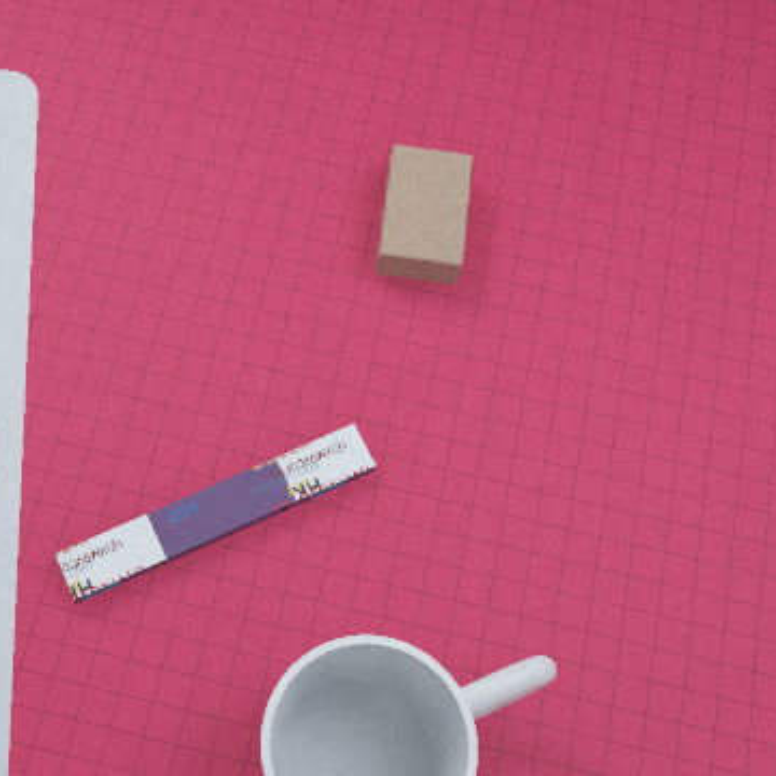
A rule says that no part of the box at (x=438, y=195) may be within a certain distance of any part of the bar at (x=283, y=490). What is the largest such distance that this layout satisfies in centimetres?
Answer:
7.3cm
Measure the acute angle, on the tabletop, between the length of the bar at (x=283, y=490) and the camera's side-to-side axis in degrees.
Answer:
27°
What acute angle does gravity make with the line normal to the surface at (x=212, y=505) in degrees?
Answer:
0°
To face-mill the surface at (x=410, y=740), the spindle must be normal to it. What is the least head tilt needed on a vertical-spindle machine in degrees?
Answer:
0°
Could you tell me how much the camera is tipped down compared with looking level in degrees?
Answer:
66°
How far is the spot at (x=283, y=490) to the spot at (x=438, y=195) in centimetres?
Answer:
14.7cm
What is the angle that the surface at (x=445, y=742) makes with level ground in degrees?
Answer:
85°
